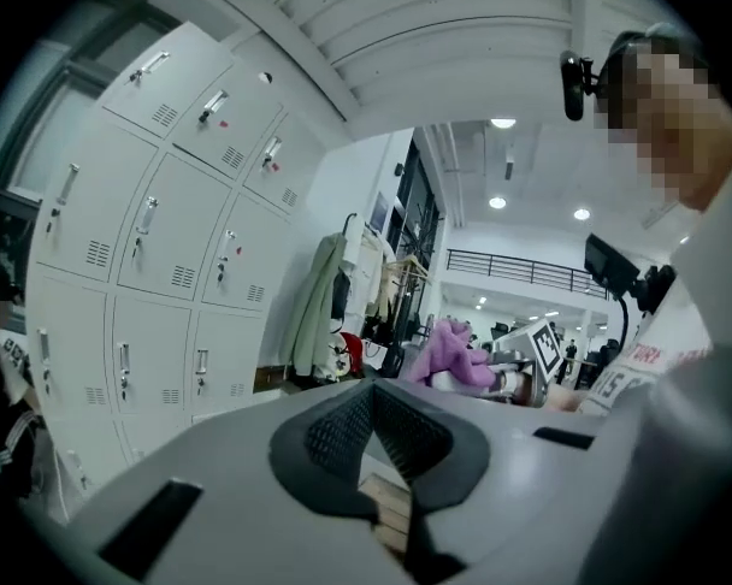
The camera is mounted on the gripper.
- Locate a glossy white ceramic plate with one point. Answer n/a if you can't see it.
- n/a
